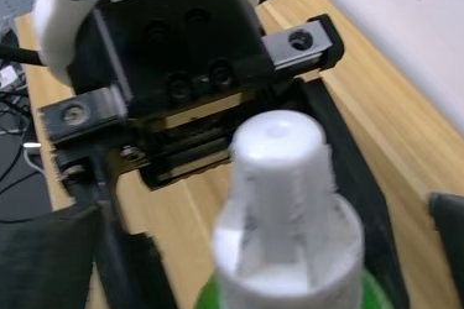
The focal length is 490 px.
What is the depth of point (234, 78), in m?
0.114
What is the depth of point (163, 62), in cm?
11.0
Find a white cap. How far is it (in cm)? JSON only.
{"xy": [290, 252], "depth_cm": 7.8}
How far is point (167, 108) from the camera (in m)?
0.111
